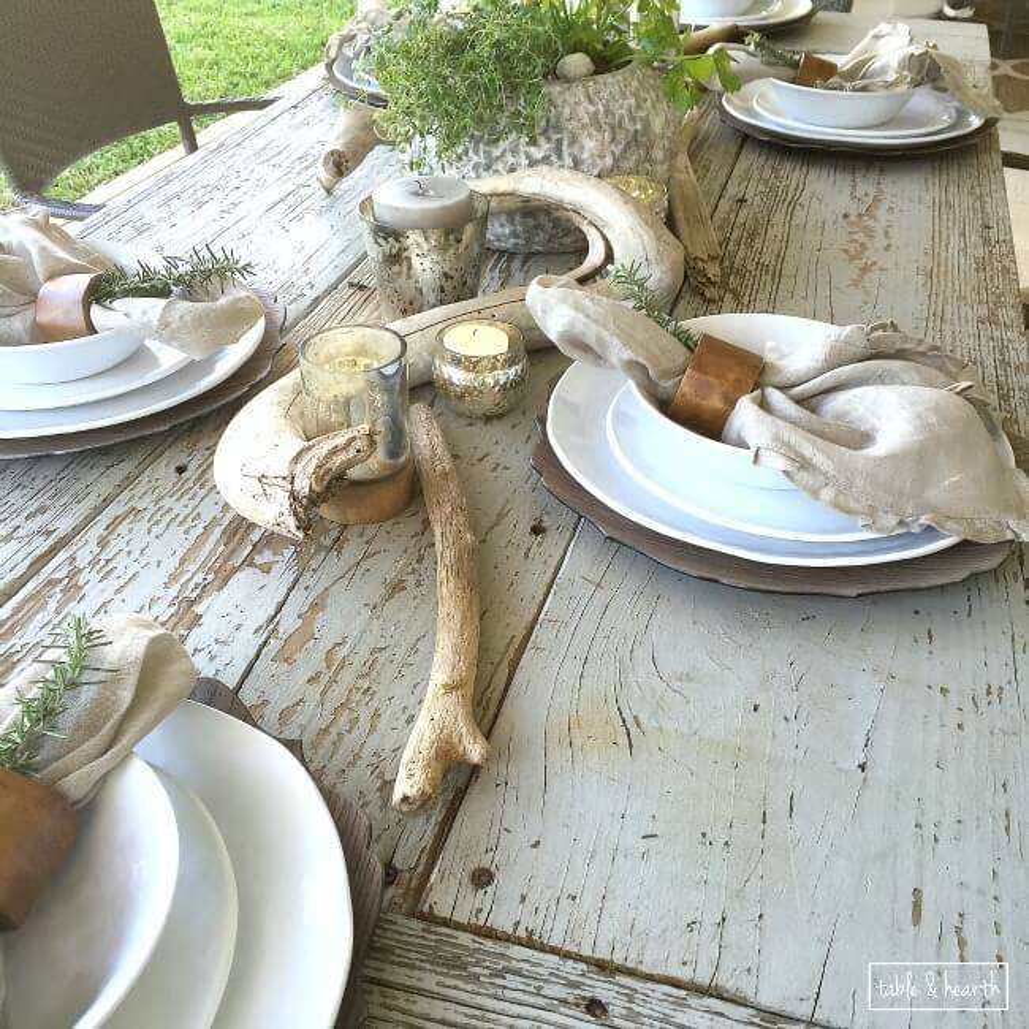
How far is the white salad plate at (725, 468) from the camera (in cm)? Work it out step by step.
Endpoints: (621, 387), (879, 537)
Physical span ≈ 20.3 cm
Span in the image = √((879 - 621)² + (537 - 387)²) = 298 px
Focal length ≈ 990 px
Depth = focal length · physical span / span in the image = 990 · 20.3 / 298 = 67.4 cm
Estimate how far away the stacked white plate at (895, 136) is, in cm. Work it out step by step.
Endpoints: (719, 112), (990, 125)
Physical span ≈ 36.8 cm
Span in the image = √((990 - 719)² + (125 - 112)²) = 271 px
Depth = focal length · physical span / span in the image = 990 · 36.8 / 271 = 134.4 cm
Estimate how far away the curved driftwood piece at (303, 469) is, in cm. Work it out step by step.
Endpoints: (365, 425), (276, 534)
Physical span ≈ 9.8 cm
Span in the image = √((365 - 276)² + (534 - 425)²) = 141 px
Depth = focal length · physical span / span in the image = 990 · 9.8 / 141 = 68.8 cm
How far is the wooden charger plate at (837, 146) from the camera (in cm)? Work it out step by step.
Endpoints: (720, 117), (986, 132)
Physical span ≈ 35.6 cm
Span in the image = √((986 - 720)² + (132 - 117)²) = 266 px
Depth = focal length · physical span / span in the image = 990 · 35.6 / 266 = 132.5 cm
